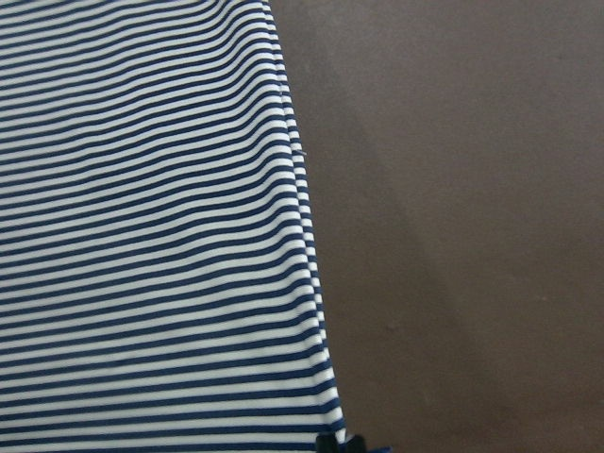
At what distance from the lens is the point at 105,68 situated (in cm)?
24.1

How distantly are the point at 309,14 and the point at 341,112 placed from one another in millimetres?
61

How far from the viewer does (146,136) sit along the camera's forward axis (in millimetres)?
229

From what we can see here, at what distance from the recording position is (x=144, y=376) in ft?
0.65

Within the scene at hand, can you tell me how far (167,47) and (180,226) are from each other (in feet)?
0.34

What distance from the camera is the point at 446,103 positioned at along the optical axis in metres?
0.23

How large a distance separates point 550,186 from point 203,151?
17.9cm

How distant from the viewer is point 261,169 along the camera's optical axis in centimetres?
21.3

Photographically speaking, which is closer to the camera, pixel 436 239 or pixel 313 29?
pixel 436 239

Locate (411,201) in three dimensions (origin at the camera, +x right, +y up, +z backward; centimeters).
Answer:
(5.6, 1.2, -22.6)

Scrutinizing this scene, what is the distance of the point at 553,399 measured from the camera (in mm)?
208

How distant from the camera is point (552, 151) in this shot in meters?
0.23

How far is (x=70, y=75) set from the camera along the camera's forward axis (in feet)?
0.79

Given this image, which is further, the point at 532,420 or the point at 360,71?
the point at 360,71

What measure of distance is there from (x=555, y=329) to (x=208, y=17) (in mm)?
244

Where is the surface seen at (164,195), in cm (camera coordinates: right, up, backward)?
(-7.0, 1.5, -22.0)

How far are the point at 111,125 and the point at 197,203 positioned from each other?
0.220 feet

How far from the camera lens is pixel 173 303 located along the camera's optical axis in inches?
8.08

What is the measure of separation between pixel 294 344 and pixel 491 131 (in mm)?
150

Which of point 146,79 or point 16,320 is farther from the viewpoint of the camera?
point 146,79

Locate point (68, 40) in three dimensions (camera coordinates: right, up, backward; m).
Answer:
(-0.133, 0.105, -0.247)
